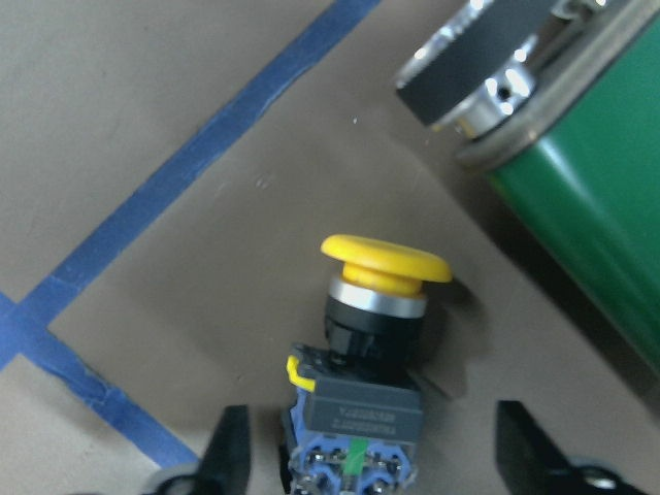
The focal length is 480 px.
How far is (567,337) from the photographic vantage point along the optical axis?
0.18m

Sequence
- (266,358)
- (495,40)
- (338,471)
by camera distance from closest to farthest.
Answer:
(495,40)
(338,471)
(266,358)

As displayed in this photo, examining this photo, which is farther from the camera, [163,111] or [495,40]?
[163,111]

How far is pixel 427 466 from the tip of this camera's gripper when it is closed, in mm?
31

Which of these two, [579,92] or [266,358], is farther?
[266,358]

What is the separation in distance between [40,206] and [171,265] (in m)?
0.04

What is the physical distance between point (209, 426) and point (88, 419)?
0.04m

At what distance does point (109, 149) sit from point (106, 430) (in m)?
0.09

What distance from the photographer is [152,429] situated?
14.9 cm

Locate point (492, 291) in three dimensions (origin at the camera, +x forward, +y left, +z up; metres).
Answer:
(0.171, -0.057, -0.015)

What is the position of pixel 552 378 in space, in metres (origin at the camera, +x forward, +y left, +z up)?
(0.178, -0.082, -0.048)

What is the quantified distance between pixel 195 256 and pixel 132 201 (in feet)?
0.08

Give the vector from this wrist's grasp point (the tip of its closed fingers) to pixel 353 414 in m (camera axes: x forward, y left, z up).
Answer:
(-0.029, 0.007, 0.012)

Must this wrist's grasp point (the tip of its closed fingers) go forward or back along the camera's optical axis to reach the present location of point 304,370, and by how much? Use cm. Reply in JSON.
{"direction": "back", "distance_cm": 2.8}

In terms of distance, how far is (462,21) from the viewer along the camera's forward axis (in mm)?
93

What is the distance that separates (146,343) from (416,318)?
0.270 feet

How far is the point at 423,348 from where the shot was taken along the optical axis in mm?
167

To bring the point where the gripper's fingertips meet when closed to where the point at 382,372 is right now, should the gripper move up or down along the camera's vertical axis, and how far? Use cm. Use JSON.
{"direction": "up", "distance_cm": 2.2}

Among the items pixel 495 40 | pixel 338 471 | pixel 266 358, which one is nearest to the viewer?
pixel 495 40

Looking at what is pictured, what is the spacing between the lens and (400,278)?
130 millimetres

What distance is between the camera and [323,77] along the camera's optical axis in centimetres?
15.4

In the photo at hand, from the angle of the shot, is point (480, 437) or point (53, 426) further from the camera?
point (480, 437)

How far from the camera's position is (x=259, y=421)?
157 millimetres

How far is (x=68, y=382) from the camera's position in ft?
0.47

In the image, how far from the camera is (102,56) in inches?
5.52

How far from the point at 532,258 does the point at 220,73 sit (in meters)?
0.12

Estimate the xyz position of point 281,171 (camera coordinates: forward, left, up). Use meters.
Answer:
(0.153, 0.017, 0.025)
